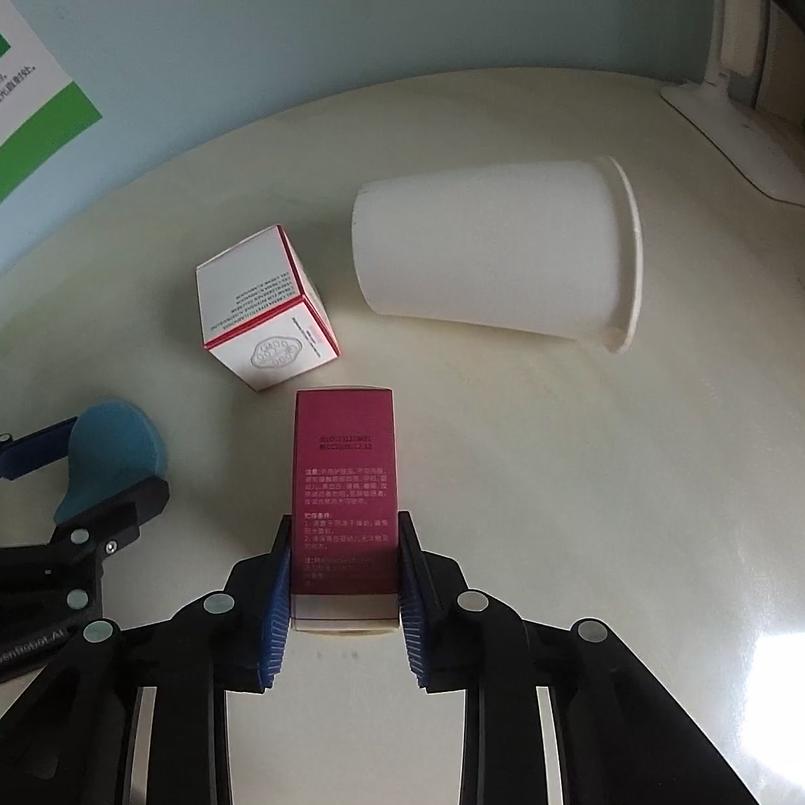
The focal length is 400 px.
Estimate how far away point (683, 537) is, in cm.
10.3
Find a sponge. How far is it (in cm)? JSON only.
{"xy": [117, 441], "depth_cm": 16.1}
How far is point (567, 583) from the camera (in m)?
0.11
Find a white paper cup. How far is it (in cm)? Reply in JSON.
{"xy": [491, 250], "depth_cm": 10.2}
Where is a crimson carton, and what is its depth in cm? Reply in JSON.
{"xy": [345, 474], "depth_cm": 10.8}
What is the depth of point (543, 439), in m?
0.13
